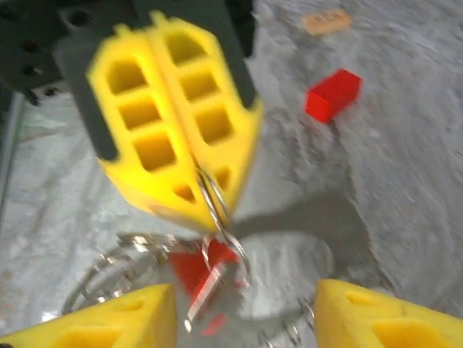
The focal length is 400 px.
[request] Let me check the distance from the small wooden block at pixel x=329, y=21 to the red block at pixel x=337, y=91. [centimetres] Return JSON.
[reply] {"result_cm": 17.8}
